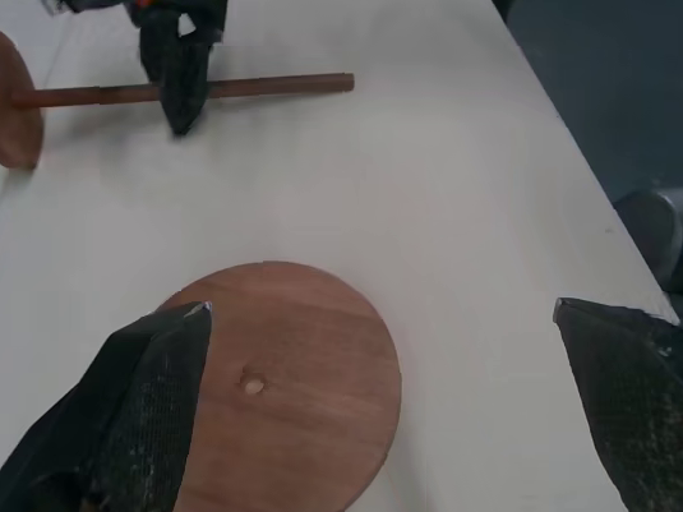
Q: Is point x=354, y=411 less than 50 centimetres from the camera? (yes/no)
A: yes
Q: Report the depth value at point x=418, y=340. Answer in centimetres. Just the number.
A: 25.2
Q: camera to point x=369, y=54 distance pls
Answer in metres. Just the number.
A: 0.405
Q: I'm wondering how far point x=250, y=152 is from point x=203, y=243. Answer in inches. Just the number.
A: 3.1
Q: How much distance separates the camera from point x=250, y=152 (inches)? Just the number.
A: 13.8
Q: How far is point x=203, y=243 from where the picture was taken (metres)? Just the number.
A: 0.306
